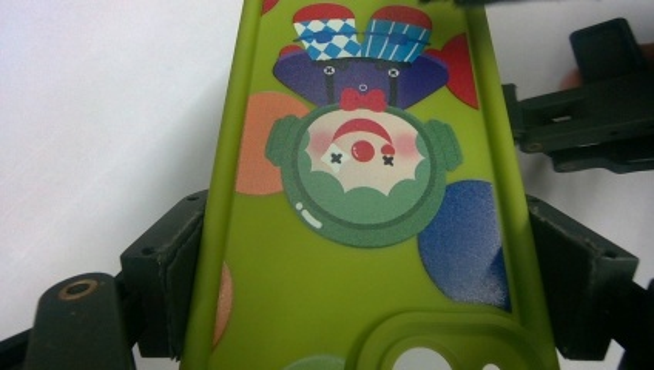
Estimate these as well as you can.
farther of the spot at pixel (593, 187) and the spot at pixel (105, 293) = spot at pixel (593, 187)
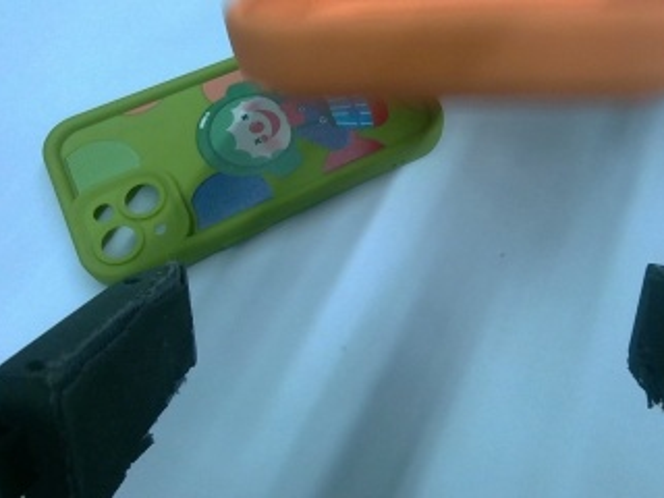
farther of the spot at pixel (225, 108) and the spot at pixel (536, 355) = spot at pixel (225, 108)
